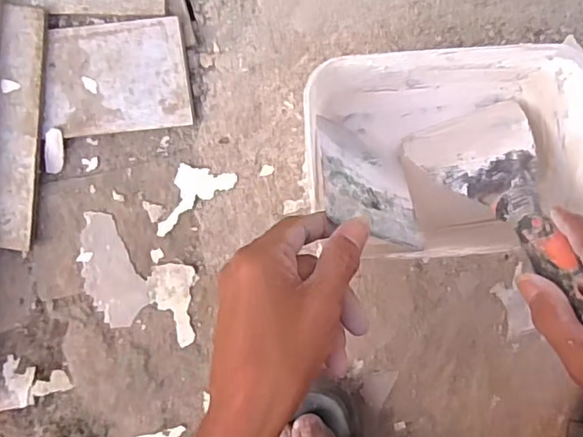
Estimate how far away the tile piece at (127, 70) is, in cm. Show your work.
Opposite edges: (44, 77), (189, 77)
Real span ≈ 11.8 cm
Span in pixels = 189 - 44 = 145 px
Focal length ≈ 550 px
Distance = focal length × real span / span in pixels = 550 × 11.8 / 145 = 44.8 cm
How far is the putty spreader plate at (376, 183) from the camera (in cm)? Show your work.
Opposite edges: (317, 116), (421, 250)
Real span ≈ 12.2 cm
Span in pixels = √((421 - 317)² + (250 - 116)²) = 170 px
Distance = focal length × real span / span in pixels = 550 × 12.2 / 170 = 39.5 cm
